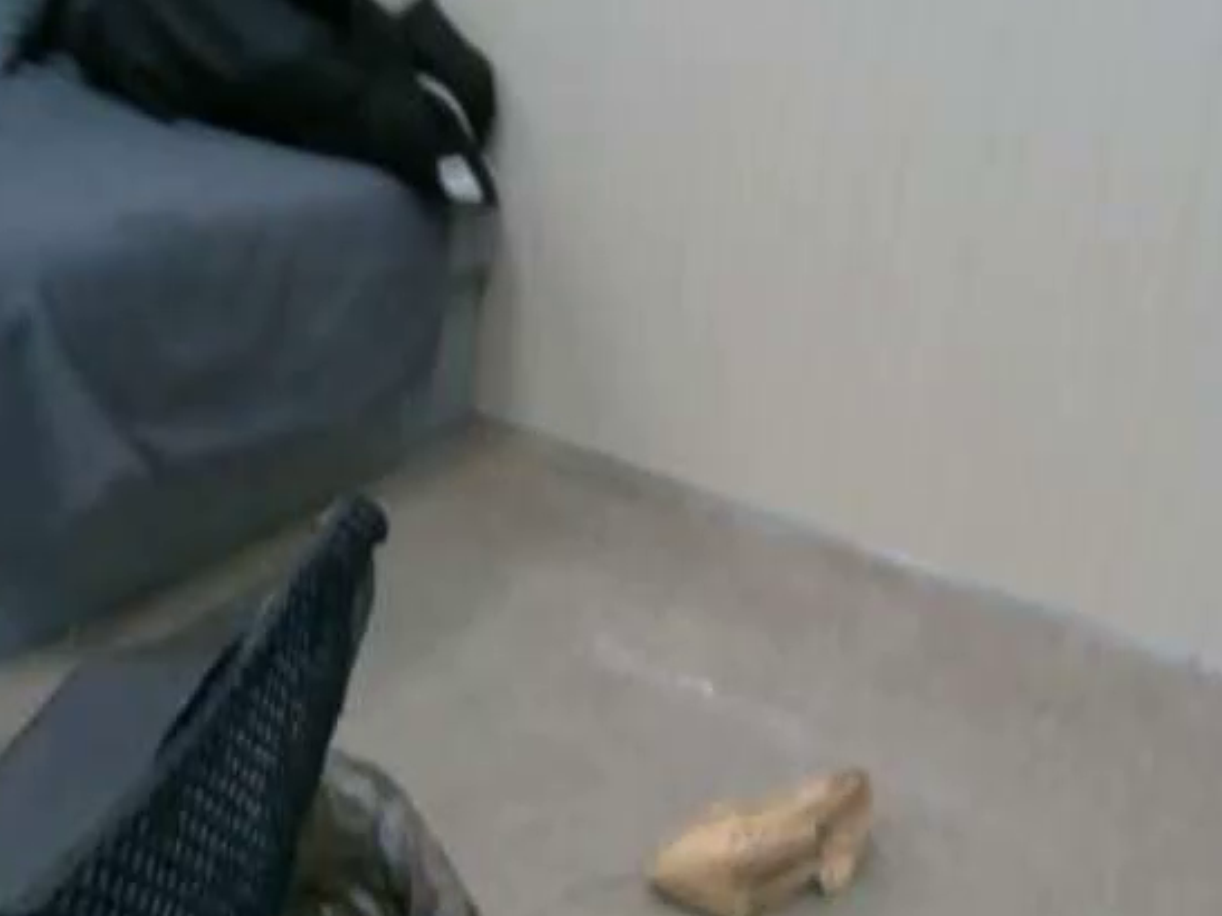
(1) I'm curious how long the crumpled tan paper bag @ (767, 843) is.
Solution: roughly 18.6 centimeters
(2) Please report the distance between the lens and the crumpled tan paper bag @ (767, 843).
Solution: roughly 84.6 centimeters
